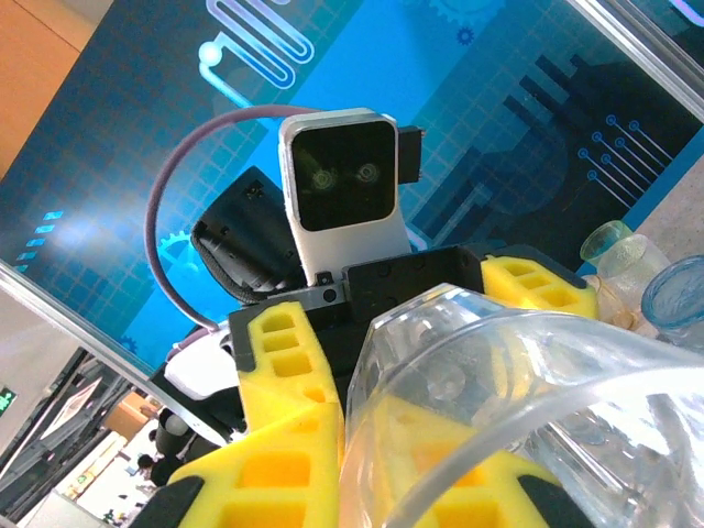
As the crow flies, the yellow-green cup at (601, 241) to the pale blue cup at (674, 295) is 34.0 cm.
Of the yellow-green cup at (601, 241) and the pale blue cup at (674, 295), the lower depth value goes to the pale blue cup.
The z-distance from the camera to the point at (260, 26) is 73.6 cm.
Comparing the point at (310, 431) with the point at (517, 42), the nearer to the camera is the point at (310, 431).
Between the point at (432, 34) and the point at (123, 493), the object deeper in the scene is the point at (123, 493).
The depth of the point at (642, 176) is 77.7 cm.
Seen from the camera, the point at (283, 380) lies at a depth of 11.7 cm.
